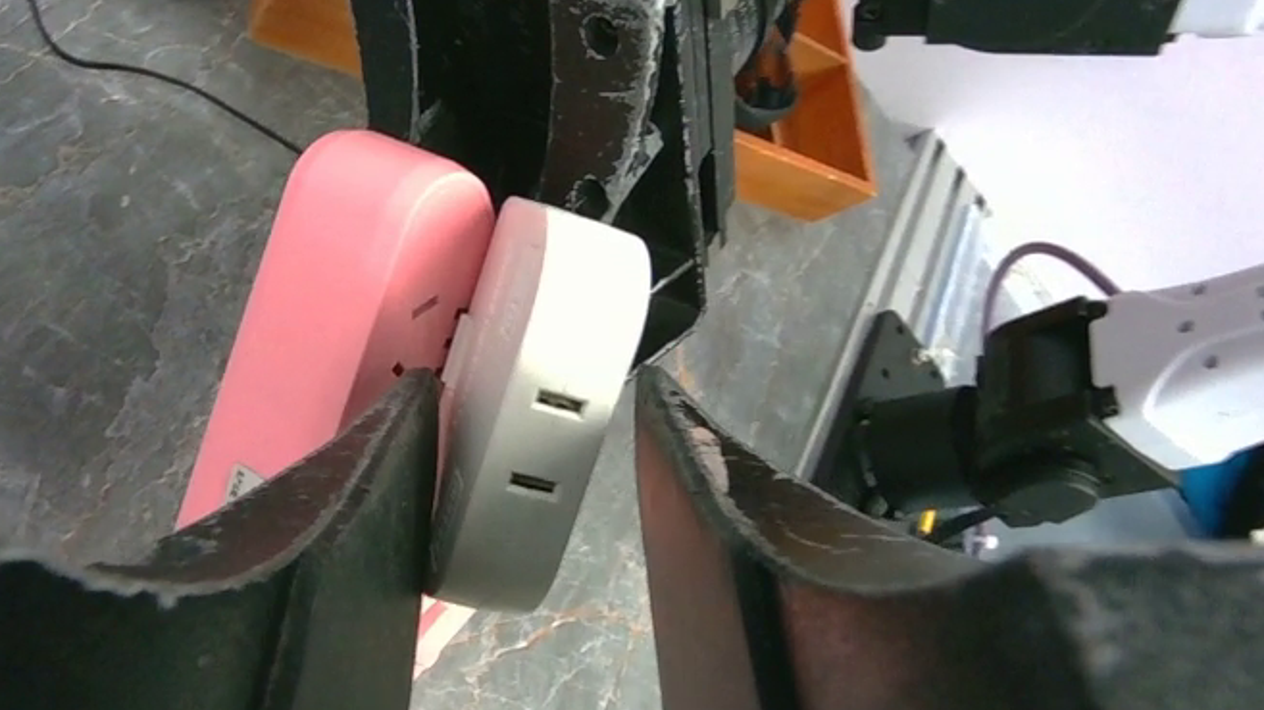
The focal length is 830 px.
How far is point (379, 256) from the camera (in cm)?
14.3
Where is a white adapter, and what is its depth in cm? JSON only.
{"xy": [547, 337], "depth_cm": 12.3}
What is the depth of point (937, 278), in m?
0.590
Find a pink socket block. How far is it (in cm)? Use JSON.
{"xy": [381, 228], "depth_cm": 14.3}
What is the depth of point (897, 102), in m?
0.650
